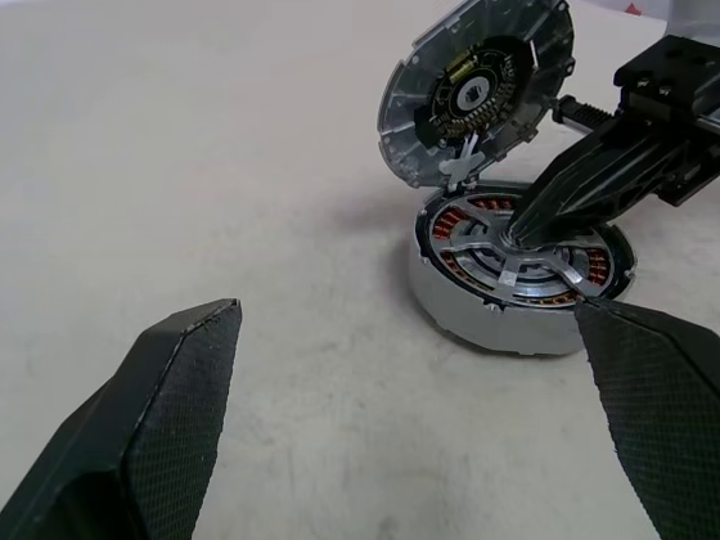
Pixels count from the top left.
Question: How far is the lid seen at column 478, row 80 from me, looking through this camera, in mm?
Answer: Roughly 167 millimetres from the viewpoint.

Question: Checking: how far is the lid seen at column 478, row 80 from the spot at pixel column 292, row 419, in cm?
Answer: They're about 12.7 centimetres apart.

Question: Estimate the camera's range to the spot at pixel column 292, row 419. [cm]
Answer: Close to 16.4 centimetres.

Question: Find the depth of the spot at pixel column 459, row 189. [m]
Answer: 0.201 metres from the camera.

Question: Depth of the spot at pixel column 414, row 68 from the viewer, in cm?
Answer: Maybe 14.8 centimetres.

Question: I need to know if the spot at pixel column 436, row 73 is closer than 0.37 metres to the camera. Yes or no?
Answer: Yes

